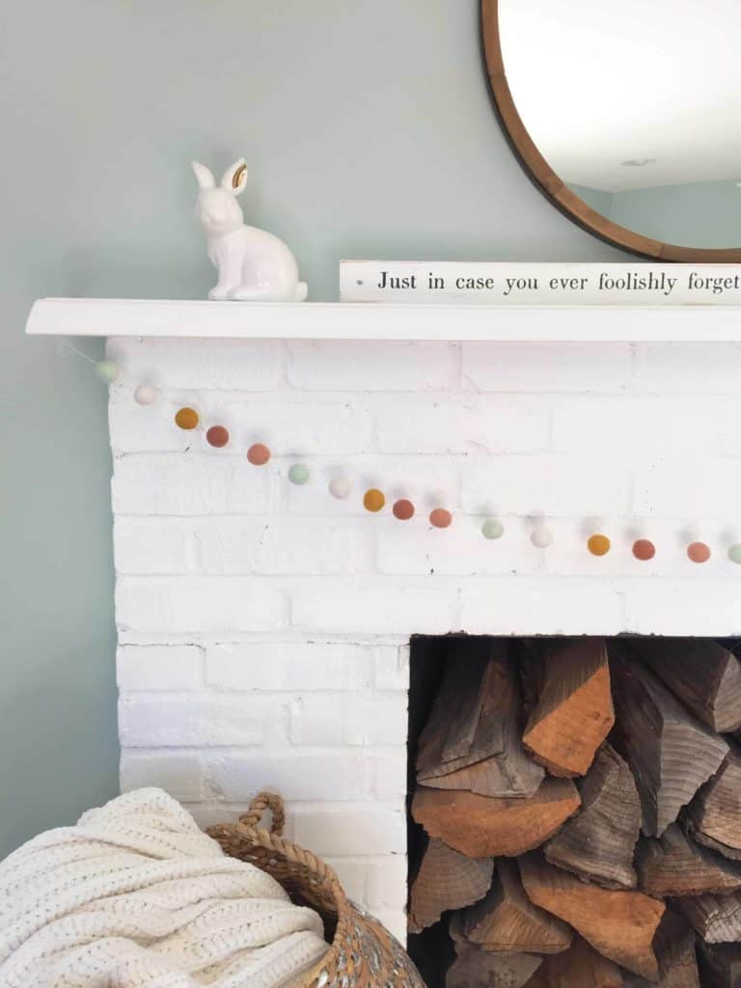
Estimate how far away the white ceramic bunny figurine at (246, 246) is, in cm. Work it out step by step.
Edge pixels: (240, 158), (259, 301)
Actual size ≈ 16.0 cm
Size in the image = √((259 − 240)² + (301 − 158)²) = 144 px
Focal length ≈ 790 px
Distance from the camera = focal length × actual size / size in the image = 790 × 16.0 / 144 = 87.8 cm
